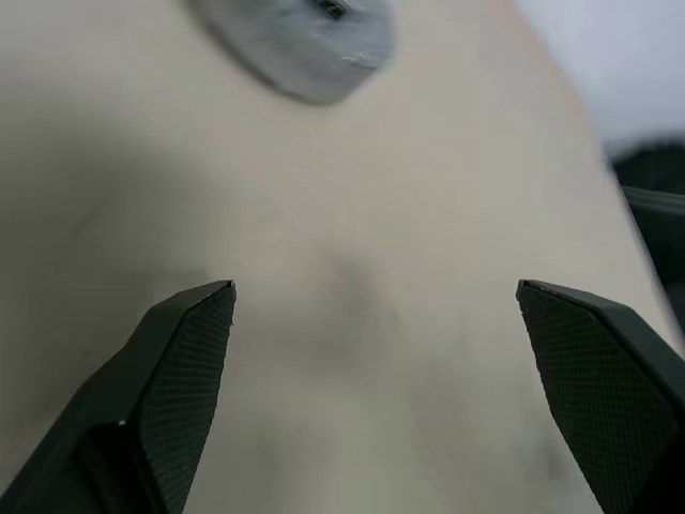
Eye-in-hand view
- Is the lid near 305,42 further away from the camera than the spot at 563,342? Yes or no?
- yes
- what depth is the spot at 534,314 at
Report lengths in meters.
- 0.096 meters
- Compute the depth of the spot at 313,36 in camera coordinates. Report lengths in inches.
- 5.8 inches
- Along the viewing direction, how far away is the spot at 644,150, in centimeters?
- 84.2 centimeters
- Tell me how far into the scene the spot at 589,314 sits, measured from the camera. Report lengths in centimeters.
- 7.4 centimeters
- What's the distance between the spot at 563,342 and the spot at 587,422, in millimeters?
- 15 millimeters
